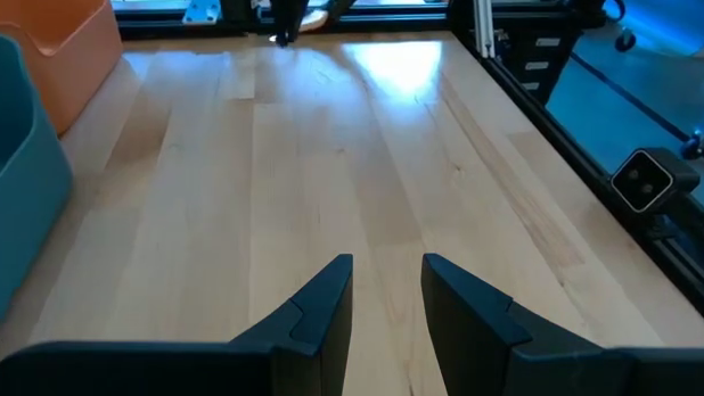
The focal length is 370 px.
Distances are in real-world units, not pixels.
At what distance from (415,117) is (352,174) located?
0.128 m

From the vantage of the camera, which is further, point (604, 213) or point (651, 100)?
point (651, 100)

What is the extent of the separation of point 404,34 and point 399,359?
0.528 meters

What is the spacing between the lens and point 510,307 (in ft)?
0.235

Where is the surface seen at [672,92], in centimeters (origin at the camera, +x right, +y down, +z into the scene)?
(192.3, -63.3, 220.3)

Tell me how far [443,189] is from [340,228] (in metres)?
0.111

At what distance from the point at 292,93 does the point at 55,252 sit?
0.294 meters

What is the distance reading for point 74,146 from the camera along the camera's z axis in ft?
1.231

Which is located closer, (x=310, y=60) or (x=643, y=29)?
(x=310, y=60)

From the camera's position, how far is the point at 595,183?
36.1 centimetres

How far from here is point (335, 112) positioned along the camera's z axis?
438mm

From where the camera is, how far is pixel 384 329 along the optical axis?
0.252m

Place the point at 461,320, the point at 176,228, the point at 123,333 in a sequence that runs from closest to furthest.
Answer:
the point at 461,320
the point at 123,333
the point at 176,228

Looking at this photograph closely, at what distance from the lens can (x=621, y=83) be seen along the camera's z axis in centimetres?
226.2

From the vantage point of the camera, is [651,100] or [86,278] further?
[651,100]

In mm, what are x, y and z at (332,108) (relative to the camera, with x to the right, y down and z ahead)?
(-24, -107, 444)

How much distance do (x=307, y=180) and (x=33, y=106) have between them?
8.50 inches

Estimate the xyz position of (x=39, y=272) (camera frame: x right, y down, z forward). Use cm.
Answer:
(-23.3, 5.5, 27.0)

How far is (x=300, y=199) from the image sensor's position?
33.5cm

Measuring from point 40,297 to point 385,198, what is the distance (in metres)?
0.274

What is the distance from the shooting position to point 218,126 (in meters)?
0.408

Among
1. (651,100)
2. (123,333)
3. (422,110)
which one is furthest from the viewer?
(651,100)

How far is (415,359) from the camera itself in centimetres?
23.9
